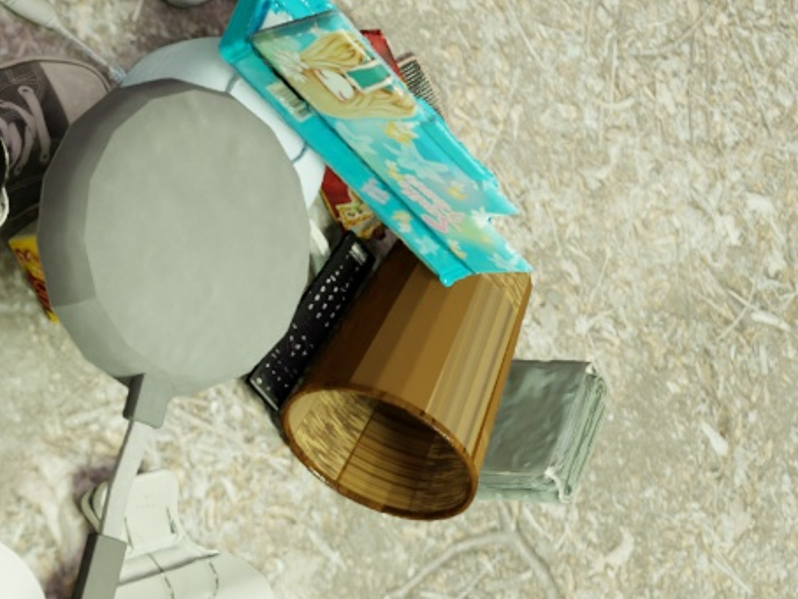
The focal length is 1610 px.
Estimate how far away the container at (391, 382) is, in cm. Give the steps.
Opposite edges: (419, 261), (354, 501)
Actual size ≈ 16.6 cm
Size in the image = √((419 - 354)² + (501 - 261)²) = 249 px
Distance from the camera = focal length · actual size / size in the image = 1610 · 16.6 / 249 = 107.3 cm
